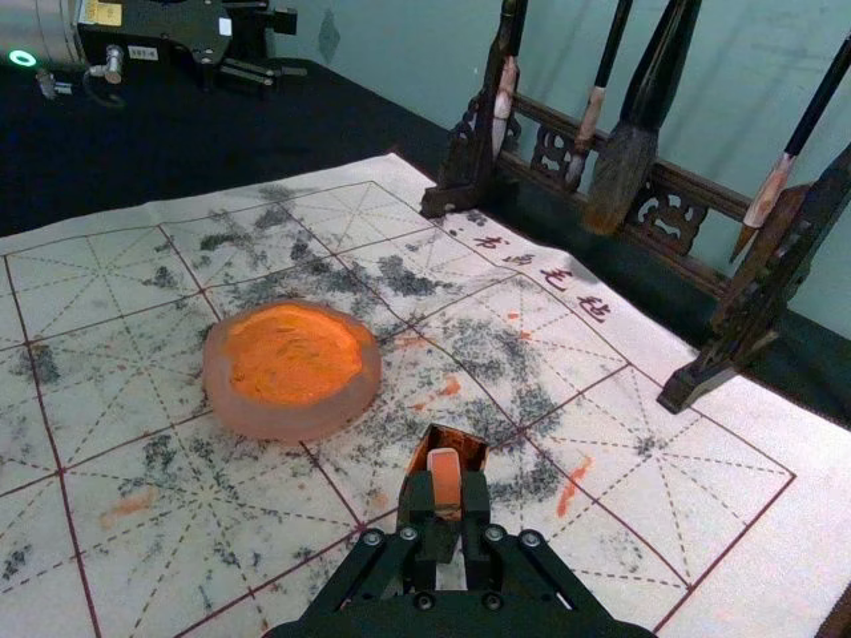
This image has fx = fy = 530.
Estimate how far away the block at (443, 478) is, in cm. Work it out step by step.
Physical size ~ 2.0 cm
Edge pixels: (443, 448), (443, 517)
Size in pixels = 517 - 448 = 69 px
Depth = focal length * physical size / size in pixels = 530 * 2.0 / 69 = 15.4 cm
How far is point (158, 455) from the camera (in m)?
0.244
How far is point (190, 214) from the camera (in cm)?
42.1
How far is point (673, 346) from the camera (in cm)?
34.0
